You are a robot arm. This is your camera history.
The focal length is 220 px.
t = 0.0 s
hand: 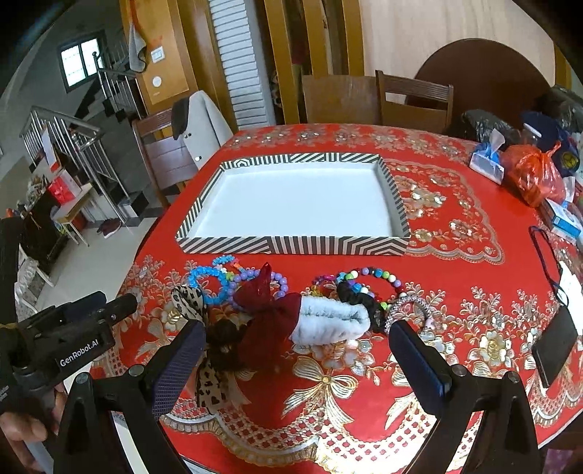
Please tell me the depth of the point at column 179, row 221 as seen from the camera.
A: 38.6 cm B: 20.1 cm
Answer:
A
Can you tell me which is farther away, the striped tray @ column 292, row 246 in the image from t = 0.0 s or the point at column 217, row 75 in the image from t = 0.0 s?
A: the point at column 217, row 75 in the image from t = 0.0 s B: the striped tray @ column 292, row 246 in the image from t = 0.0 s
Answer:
A
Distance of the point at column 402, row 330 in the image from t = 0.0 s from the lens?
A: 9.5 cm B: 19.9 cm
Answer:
A
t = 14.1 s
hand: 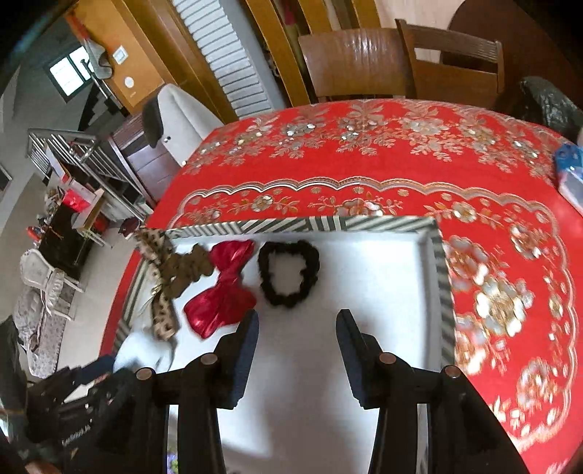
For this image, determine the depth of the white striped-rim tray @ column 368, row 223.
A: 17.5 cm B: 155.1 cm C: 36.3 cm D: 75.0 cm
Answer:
A
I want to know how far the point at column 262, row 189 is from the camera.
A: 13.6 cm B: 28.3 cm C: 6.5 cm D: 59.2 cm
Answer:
B
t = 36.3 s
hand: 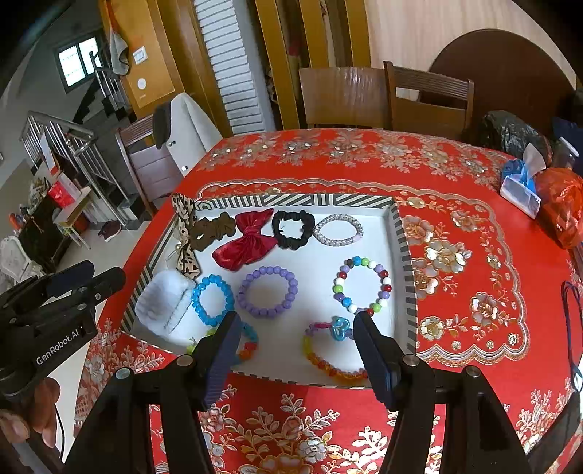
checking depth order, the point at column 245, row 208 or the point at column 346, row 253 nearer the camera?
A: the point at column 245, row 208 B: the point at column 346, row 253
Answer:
B
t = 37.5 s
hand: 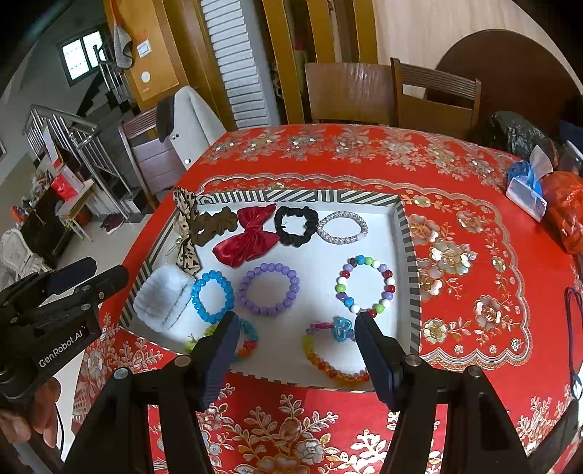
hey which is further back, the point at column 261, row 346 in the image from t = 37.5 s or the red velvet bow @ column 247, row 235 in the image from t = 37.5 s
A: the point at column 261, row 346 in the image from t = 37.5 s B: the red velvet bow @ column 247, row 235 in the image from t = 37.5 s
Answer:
B
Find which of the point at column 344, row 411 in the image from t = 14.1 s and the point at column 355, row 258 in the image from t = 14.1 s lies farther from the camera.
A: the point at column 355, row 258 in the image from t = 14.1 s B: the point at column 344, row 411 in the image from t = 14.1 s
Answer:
A
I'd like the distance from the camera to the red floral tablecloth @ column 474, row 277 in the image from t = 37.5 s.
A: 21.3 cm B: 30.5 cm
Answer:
A
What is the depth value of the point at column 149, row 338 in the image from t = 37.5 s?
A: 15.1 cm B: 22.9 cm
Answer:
B
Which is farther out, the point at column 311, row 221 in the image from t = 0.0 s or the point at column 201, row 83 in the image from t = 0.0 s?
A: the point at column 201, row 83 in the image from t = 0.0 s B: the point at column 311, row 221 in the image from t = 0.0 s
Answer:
A
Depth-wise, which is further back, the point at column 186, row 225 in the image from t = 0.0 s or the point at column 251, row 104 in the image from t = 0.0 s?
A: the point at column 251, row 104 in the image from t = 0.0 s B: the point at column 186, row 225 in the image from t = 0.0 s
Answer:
A
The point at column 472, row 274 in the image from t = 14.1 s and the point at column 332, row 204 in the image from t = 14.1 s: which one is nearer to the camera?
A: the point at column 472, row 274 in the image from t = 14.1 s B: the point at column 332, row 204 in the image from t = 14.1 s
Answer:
A
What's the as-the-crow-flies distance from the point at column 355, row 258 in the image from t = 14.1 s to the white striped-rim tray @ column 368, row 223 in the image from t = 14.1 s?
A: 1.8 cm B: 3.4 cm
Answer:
B
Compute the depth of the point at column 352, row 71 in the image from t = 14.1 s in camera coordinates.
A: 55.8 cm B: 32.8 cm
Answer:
A
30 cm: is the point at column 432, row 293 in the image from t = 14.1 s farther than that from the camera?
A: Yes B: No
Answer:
B
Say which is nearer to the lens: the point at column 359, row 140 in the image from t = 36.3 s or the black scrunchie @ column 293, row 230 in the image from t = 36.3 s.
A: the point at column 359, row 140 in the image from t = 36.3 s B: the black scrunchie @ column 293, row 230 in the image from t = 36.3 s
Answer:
B
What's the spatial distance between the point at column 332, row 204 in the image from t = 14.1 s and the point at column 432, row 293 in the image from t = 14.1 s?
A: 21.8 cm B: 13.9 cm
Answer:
B
